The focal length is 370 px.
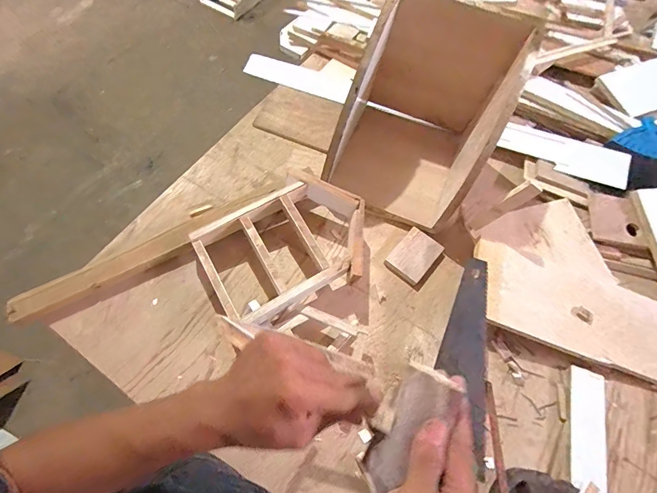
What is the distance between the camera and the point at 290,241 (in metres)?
0.84

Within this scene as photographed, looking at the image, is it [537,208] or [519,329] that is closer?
[519,329]

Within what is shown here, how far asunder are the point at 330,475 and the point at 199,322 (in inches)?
14.18

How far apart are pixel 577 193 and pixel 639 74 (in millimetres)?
561

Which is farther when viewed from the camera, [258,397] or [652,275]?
[652,275]

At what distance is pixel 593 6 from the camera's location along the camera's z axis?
128.8cm

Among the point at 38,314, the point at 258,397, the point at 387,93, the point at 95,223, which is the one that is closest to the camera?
the point at 258,397

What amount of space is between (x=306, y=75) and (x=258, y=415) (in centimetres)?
99.4

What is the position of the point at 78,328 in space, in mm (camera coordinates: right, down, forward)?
(-498, 161, 681)

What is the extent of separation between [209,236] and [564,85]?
1.07 meters

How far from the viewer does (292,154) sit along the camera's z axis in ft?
3.04

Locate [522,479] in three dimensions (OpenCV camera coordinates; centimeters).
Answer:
(31.0, 38.1, 65.1)

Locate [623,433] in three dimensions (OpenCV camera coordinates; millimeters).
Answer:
(525, 337, 743)

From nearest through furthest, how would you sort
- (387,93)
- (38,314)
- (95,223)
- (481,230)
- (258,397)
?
(258,397), (38,314), (481,230), (387,93), (95,223)

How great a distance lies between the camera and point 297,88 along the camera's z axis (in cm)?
106.5

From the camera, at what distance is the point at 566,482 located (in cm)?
67.5

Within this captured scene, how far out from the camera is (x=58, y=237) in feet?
5.20

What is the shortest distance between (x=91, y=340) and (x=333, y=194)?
56.5cm

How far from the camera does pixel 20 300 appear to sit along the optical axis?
2.122 feet

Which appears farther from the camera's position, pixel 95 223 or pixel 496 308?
pixel 95 223

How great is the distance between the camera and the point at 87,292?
2.269ft

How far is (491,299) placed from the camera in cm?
77.8

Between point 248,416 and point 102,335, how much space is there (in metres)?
0.56
